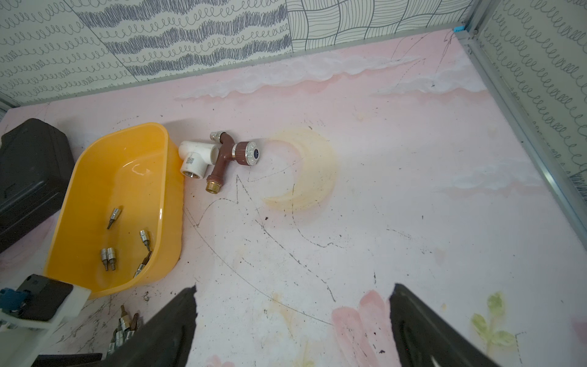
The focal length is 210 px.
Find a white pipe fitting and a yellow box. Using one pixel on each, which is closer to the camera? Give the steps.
White pipe fitting: at (198, 154), depth ≈ 34.7 cm
Yellow box: at (127, 175), depth ≈ 39.2 cm
Compare the depths: 34.7 < 39.2
Answer: white pipe fitting
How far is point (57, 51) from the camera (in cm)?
46.7
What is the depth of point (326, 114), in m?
0.385
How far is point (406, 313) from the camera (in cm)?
8.2
